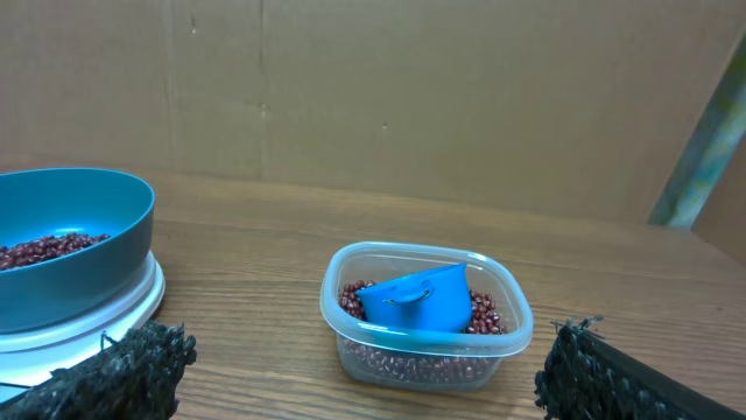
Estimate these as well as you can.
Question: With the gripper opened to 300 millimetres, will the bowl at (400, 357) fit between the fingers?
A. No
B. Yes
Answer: B

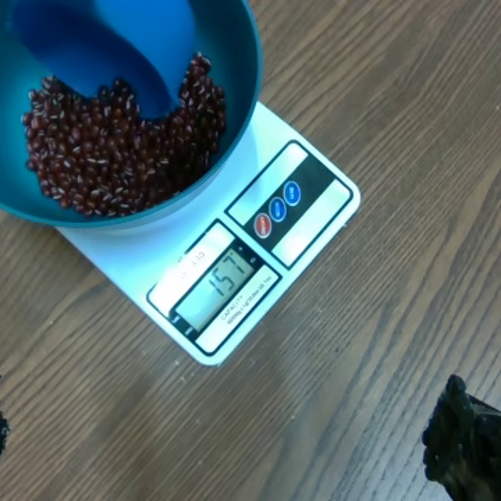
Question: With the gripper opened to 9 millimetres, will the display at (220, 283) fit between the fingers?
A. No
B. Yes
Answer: A

